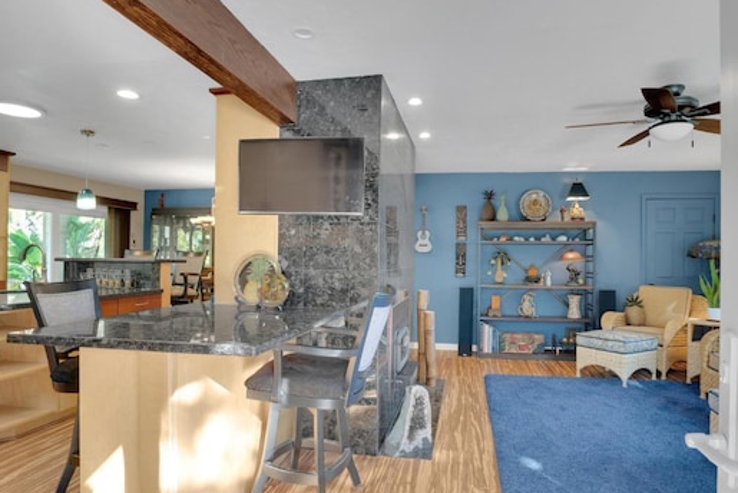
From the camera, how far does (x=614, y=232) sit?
235 inches

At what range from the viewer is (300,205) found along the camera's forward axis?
2957 millimetres

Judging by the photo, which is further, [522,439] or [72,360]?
[522,439]

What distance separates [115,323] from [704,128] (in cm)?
372

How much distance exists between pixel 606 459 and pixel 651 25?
7.99 ft

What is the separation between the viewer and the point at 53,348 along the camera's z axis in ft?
7.54

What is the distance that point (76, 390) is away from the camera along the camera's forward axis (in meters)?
2.23

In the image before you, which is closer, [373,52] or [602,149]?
[373,52]

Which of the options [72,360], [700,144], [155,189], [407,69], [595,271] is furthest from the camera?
[155,189]

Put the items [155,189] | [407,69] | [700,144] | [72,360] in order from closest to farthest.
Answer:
[72,360], [407,69], [700,144], [155,189]

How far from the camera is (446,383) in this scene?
4568 millimetres

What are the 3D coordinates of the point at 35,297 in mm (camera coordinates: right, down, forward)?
(-1594, 244, 2267)

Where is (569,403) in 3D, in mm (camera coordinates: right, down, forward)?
(1702, 1329, 3876)

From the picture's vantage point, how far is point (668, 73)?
2827 millimetres

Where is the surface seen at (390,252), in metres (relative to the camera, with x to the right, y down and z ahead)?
(0.16, 0.05, 3.41)

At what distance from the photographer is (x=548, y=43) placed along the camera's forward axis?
247cm

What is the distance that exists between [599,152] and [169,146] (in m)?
4.59

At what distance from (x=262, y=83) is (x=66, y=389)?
181 centimetres

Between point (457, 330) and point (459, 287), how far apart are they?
58cm

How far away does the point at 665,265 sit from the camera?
5.87 metres

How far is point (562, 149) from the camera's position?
4.82 m

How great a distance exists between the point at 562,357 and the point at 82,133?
5.85 metres
